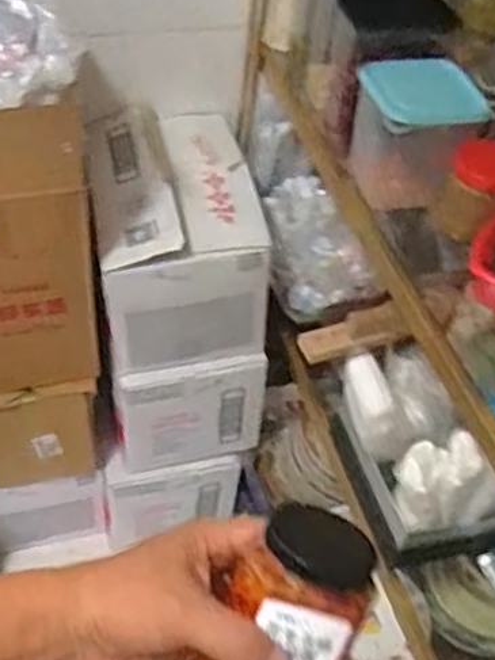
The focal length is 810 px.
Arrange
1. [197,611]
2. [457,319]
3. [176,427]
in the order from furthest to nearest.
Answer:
1. [176,427]
2. [457,319]
3. [197,611]

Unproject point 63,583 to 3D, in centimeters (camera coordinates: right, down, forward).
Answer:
(-9.7, 13.2, 41.9)

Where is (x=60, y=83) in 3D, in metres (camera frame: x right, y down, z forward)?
(-0.224, -0.295, 0.949)

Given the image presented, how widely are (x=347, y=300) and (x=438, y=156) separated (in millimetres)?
358

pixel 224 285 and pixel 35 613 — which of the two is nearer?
pixel 35 613

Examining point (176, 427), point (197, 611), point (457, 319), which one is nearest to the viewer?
point (197, 611)

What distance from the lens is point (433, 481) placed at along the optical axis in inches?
38.63

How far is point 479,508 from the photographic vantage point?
1.046 m

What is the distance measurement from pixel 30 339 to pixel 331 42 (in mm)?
595

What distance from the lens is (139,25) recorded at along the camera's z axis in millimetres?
1298

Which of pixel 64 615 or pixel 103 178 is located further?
pixel 103 178

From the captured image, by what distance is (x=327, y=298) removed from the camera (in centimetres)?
130.4

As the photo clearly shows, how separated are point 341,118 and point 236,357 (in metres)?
0.421

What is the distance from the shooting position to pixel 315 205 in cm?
135.1

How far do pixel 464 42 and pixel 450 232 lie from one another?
9.78 inches

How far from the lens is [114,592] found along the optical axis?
408 mm

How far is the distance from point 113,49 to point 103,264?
409mm

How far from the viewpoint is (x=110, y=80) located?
134.2 centimetres

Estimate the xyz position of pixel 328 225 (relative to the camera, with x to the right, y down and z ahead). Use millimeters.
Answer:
(134, -176, 1372)

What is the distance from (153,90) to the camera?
4.493ft

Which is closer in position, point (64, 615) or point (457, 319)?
point (64, 615)

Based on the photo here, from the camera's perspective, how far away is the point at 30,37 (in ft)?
2.977
